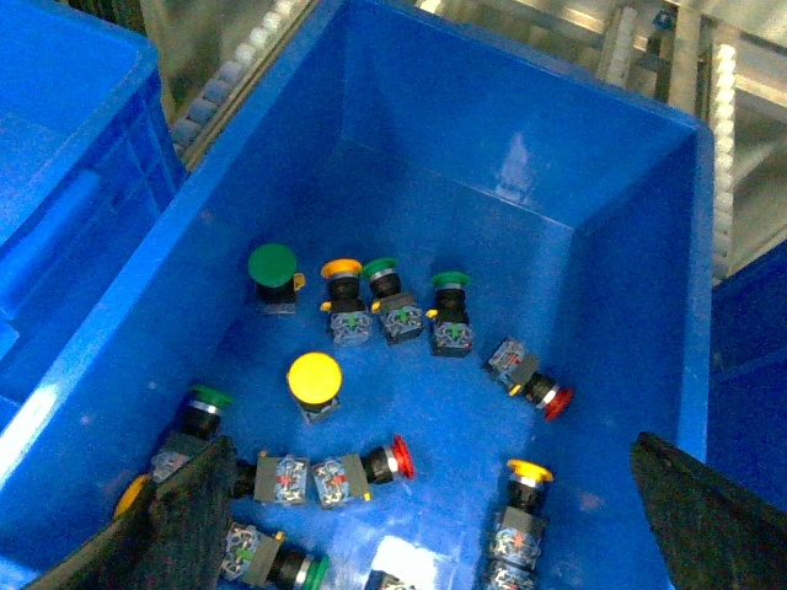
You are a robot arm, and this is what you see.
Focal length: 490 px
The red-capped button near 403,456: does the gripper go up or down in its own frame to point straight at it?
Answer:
down
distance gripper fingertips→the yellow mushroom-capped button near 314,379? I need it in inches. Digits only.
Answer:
9.8
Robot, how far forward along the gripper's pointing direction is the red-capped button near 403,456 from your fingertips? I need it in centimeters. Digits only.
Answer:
17.7
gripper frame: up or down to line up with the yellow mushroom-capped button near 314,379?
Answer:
down
